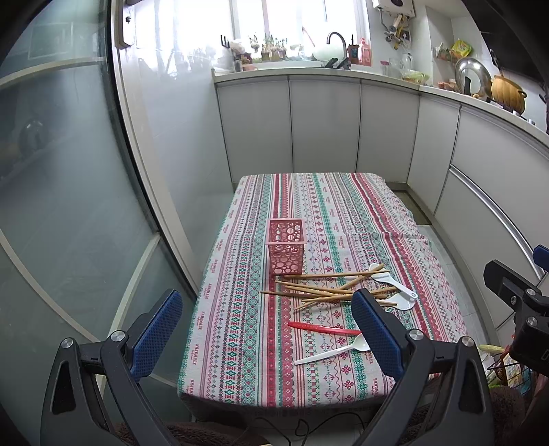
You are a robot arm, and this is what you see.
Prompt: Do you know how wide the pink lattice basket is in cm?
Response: 6.8 centimetres

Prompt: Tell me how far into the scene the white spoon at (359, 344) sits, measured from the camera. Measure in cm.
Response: 31.3 centimetres

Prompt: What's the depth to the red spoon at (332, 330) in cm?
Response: 34.3 centimetres

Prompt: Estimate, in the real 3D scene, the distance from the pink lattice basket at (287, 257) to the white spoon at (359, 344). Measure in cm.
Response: 22.2 centimetres

